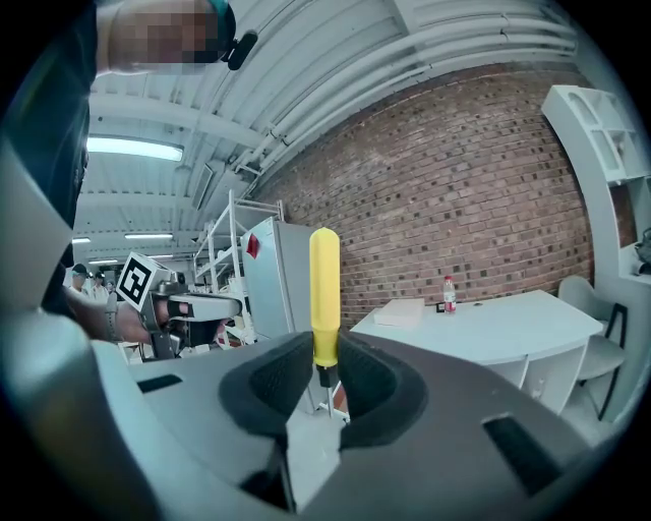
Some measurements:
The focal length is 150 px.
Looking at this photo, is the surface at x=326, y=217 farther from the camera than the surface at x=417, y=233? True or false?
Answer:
true
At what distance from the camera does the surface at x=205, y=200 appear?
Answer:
86.0 inches
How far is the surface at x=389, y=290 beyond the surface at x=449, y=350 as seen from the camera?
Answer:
26.0 inches
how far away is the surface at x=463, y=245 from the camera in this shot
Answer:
31.2 inches
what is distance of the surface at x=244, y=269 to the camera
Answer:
47.6 inches
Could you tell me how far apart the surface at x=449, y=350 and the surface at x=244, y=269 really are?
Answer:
56.0 inches
